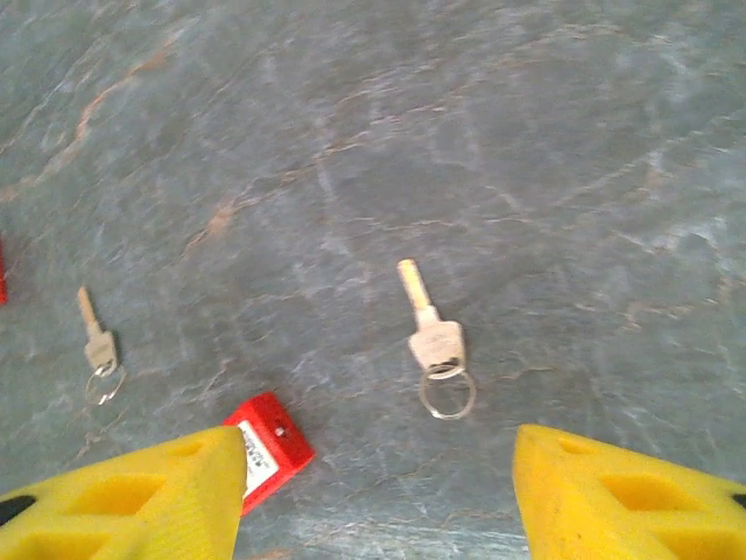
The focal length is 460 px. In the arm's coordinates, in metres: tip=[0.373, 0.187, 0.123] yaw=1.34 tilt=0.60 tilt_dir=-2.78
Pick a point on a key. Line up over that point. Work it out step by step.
Key: at (99, 349)
Spot straight below the gripper: (466, 367)
Offset right in the picture ≈ -0.205 m
Offset up in the picture ≈ -0.001 m
Picture right, in the arm's axes = (cos(yaw), sin(yaw)) = (cos(1.34), sin(1.34)) = (0.229, 0.973)
Picture up, in the arm's axes = (-sin(yaw), cos(yaw)) = (-0.973, 0.229)
Move = offset right * picture right + offset up * picture up = -0.205 * (0.229, 0.973) + (-0.001) * (-0.973, 0.229) = (-0.046, -0.200) m
Target = tip + move = (0.373, 0.187) + (-0.046, -0.200) = (0.327, -0.013) m
Length of the move = sqrt((-0.046)^2 + (-0.200)^2) = 0.205 m
Lined up already (within 0.02 m)? 0.205 >= 0.02, so no
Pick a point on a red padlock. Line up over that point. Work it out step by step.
Red padlock: at (278, 452)
Spot straight below the gripper: (466, 367)
Offset right in the picture ≈ -0.079 m
Offset up in the picture ≈ -0.039 m
Picture right, in the arm's axes = (cos(yaw), sin(yaw)) = (cos(1.34), sin(1.34)) = (0.229, 0.973)
Picture up, in the arm's axes = (-sin(yaw), cos(yaw)) = (-0.973, 0.229)
Move = offset right * picture right + offset up * picture up = -0.079 * (0.229, 0.973) + (-0.039) * (-0.973, 0.229) = (0.020, -0.086) m
Target = tip + move = (0.373, 0.187) + (0.020, -0.086) = (0.393, 0.101) m
Length of the move = sqrt(0.020^2 + (-0.086)^2) = 0.088 m
Lined up already (within 0.02 m)? 0.088 >= 0.02, so no
